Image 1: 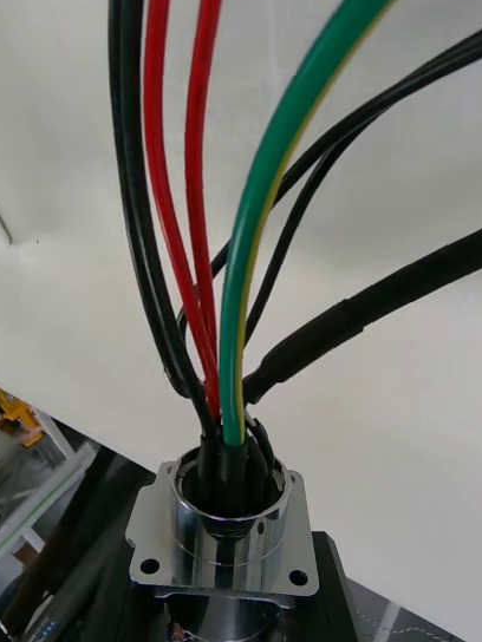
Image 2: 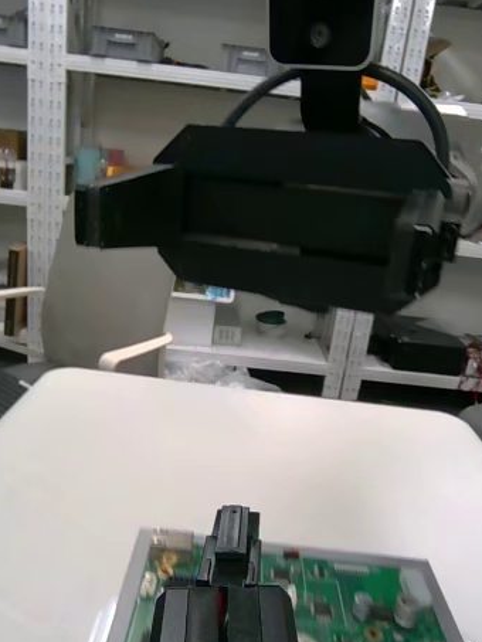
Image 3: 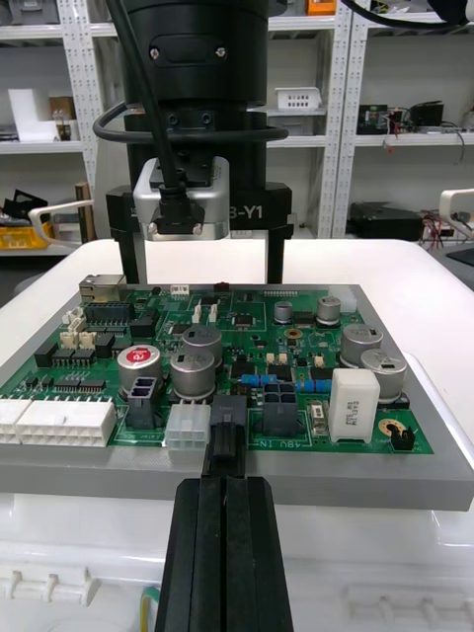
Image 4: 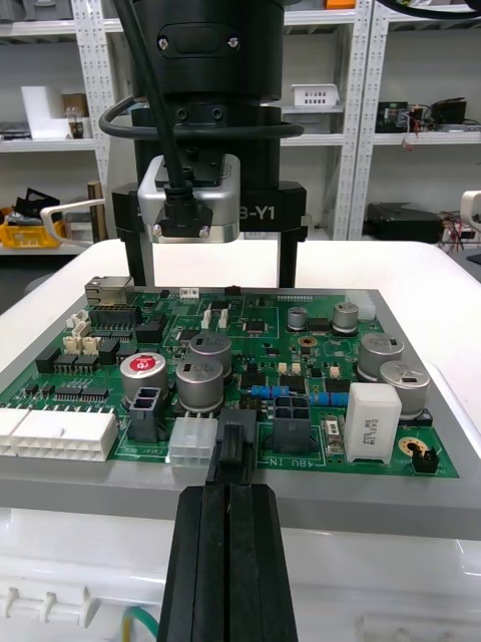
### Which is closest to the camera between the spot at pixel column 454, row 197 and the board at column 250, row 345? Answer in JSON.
{"result": "board at column 250, row 345"}

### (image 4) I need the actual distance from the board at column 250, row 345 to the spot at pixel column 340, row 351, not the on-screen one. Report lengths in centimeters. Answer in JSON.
{"result_cm": 4.5}

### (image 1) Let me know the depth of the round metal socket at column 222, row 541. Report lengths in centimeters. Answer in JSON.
{"result_cm": 8.4}

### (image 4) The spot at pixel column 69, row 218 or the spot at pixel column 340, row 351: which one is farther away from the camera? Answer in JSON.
{"result": "spot at pixel column 69, row 218"}

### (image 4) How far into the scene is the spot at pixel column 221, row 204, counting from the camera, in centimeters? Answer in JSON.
{"result_cm": 15.4}

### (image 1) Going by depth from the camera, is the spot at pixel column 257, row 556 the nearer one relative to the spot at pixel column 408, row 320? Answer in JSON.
{"result": true}

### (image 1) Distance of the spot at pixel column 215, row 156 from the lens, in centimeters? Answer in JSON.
{"result_cm": 16.1}

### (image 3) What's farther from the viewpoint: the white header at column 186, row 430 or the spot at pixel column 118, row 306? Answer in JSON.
{"result": "spot at pixel column 118, row 306"}

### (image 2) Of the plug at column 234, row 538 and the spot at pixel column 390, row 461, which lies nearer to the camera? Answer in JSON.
{"result": "plug at column 234, row 538"}

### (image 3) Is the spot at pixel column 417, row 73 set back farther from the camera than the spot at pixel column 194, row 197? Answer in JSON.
{"result": true}

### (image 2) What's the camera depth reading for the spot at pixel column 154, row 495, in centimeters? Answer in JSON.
{"result_cm": 64.7}

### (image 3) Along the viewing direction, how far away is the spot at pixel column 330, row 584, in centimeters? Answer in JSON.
{"result_cm": 15.0}

